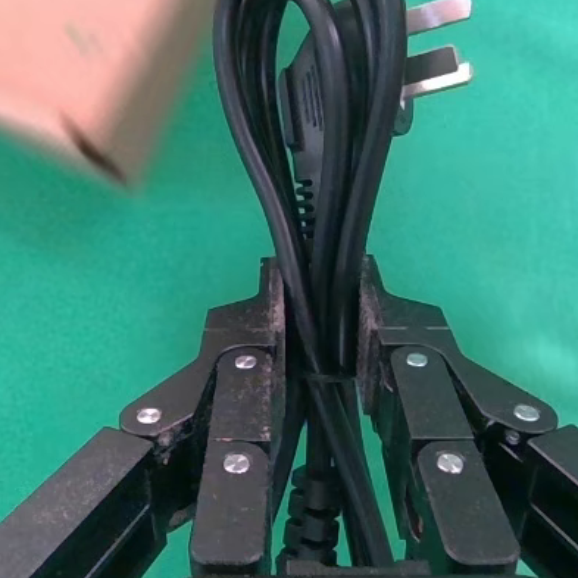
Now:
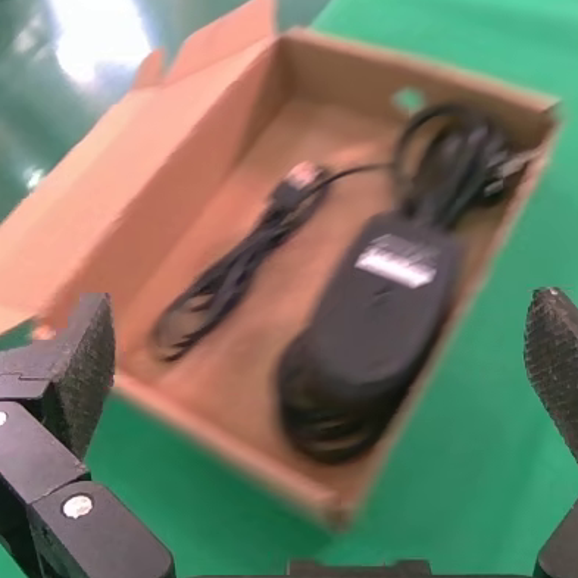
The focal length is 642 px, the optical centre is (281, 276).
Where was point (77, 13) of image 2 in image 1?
out of view
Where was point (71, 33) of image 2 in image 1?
out of view
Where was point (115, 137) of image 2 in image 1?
out of view
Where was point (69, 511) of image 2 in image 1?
on the gripper
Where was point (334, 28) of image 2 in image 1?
out of view
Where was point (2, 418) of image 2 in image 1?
on the gripper
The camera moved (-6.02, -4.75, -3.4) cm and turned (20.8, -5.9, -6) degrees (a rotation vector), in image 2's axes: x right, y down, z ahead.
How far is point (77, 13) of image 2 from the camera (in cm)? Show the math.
Match in image 1: out of view, so can't triangulate
Depth ≈ 188.8 cm
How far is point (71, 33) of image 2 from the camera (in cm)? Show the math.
Match in image 1: out of view, so can't triangulate
Depth ≈ 184.3 cm
